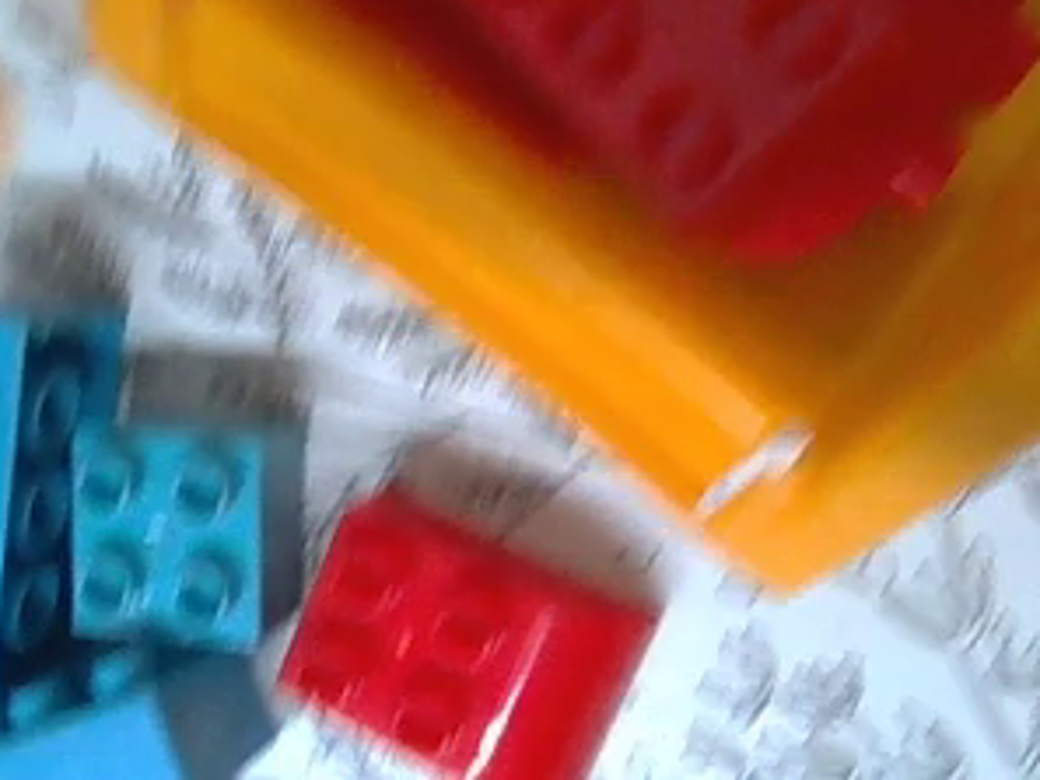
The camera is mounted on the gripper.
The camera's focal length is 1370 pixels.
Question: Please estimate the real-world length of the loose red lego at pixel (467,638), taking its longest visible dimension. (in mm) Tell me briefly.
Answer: At its longest, the loose red lego at pixel (467,638) measures roughly 48 mm.

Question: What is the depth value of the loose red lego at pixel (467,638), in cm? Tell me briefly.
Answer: The distance from the camera to the loose red lego at pixel (467,638) is 19.5 cm.

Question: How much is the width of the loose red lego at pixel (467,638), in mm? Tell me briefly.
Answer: Edge to edge, the loose red lego at pixel (467,638) spans 32 mm.

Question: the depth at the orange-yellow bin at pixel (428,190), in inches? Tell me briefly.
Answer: From the lens, the orange-yellow bin at pixel (428,190) is about 6.6 in away.

